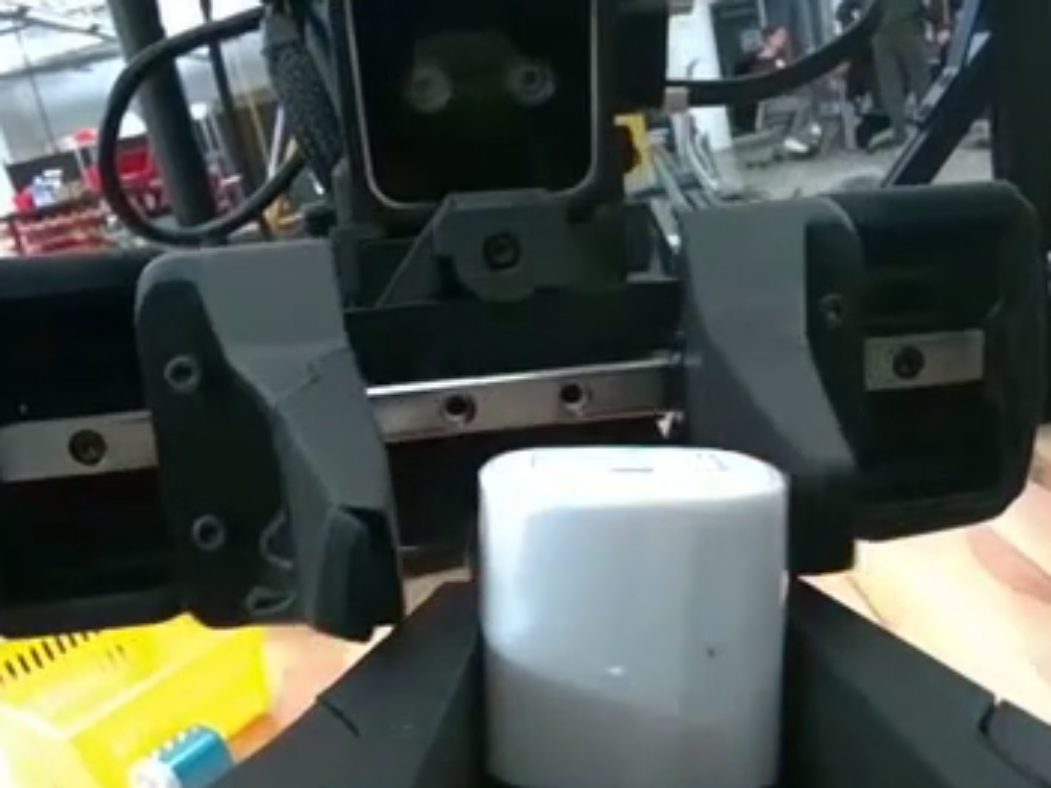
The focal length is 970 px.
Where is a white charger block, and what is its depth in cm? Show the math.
Position in the image: (631, 529)
Endpoints: (485, 623), (783, 623)
Size in the image = 783 - 485 = 298 px
Real size ≈ 2.6 cm
Depth = focal length * real size / size in the image = 970 * 2.6 / 298 = 8.5 cm
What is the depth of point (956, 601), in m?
0.450
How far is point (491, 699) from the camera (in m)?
0.087
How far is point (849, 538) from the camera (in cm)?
9.5
